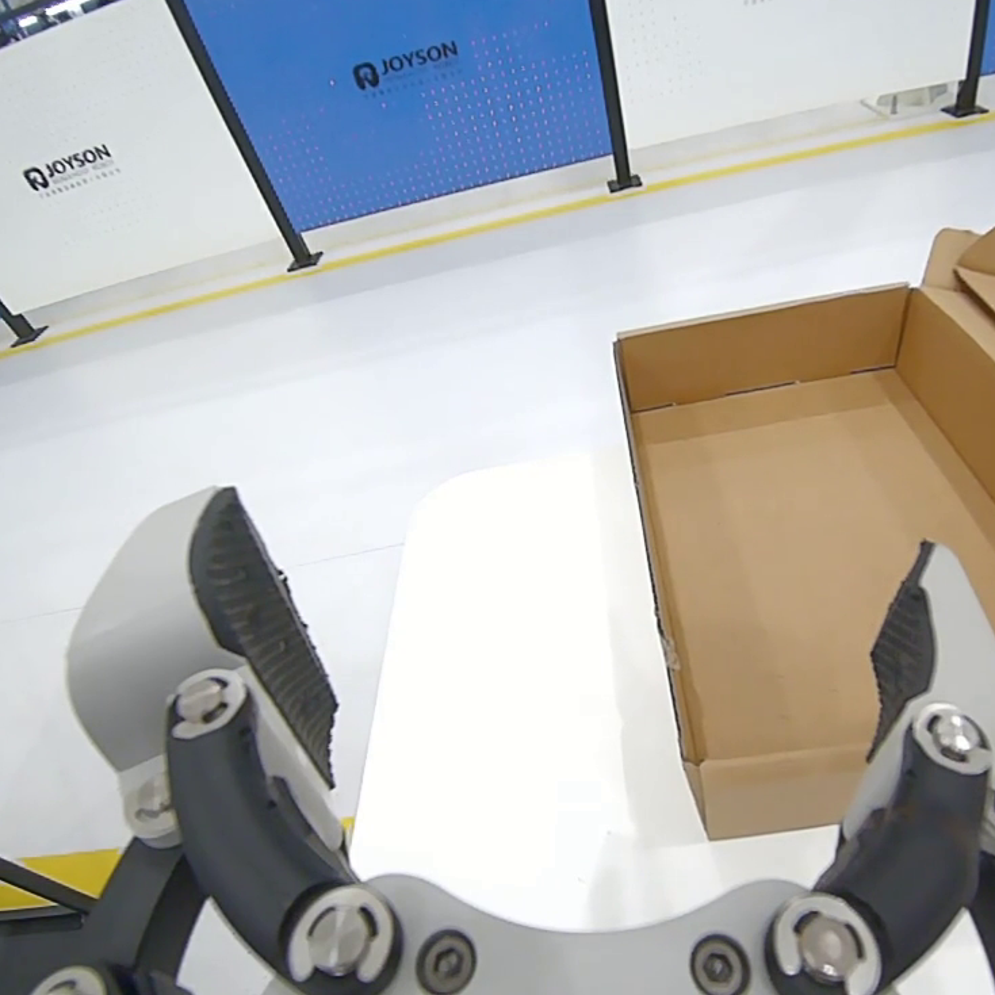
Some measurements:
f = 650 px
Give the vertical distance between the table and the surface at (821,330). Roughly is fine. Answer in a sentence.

The surface at (821,330) is 47 millimeters above the table.

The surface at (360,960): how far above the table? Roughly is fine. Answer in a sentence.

Relative to the table, the height of the surface at (360,960) is 238 millimeters.

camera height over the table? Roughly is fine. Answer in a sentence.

The camera is 304 millimeters above the table.

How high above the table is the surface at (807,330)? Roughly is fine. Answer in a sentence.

The surface at (807,330) is 49 millimeters above the table.

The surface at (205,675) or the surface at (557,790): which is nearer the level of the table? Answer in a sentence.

Of the surface at (205,675) and the surface at (557,790), the surface at (557,790) is lower.

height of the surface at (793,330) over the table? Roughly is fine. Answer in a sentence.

The surface at (793,330) is 51 millimeters above the table.

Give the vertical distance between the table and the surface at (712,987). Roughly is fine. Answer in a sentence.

Measured up from the table, the surface at (712,987) is at 230 millimeters.

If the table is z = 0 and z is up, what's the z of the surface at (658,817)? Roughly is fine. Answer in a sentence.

The surface at (658,817) is 0 millimeters above the table.

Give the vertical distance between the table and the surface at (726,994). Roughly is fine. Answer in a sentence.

Relative to the table, the height of the surface at (726,994) is 230 millimeters.

